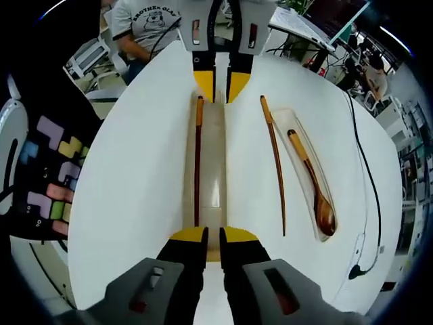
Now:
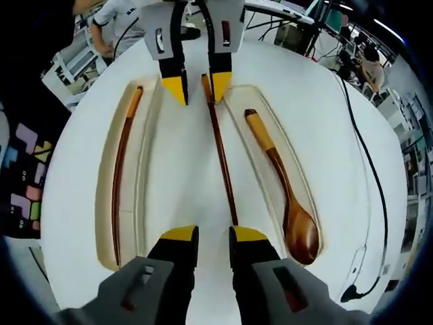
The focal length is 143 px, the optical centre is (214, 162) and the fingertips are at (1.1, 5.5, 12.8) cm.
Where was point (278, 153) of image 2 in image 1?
[310, 162]
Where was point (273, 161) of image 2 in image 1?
[308, 168]
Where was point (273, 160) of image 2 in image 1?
[308, 167]
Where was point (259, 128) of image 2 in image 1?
[298, 144]
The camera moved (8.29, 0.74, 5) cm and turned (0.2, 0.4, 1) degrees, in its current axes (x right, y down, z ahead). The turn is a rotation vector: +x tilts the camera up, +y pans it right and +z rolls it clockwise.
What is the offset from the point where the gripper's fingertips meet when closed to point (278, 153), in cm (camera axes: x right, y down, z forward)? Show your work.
Match in image 1: (310, 162)
Lens distortion: too large to triangulate
Depth by eye ≈ 13.6 cm
Right of the camera ≈ 6.5 cm
Down from the camera ≈ -0.9 cm
From the fingertips = (right, down, depth) - fingertips = (6.5, -0.9, 13.6) - (1.1, 5.5, 12.8) = (5.4, -6.4, 0.8) cm
Between the fingers? no
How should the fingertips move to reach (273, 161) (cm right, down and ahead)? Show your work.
Match in image 1: (308, 168)
Lens distortion: too large to triangulate
Depth by eye ≈ 13.5 cm
Right of the camera ≈ 5.9 cm
Down from the camera ≈ -0.1 cm
From the fingertips = (right, down, depth) - fingertips = (5.9, -0.1, 13.5) - (1.1, 5.5, 12.8) = (4.8, -5.6, 0.7) cm
Between the fingers? no
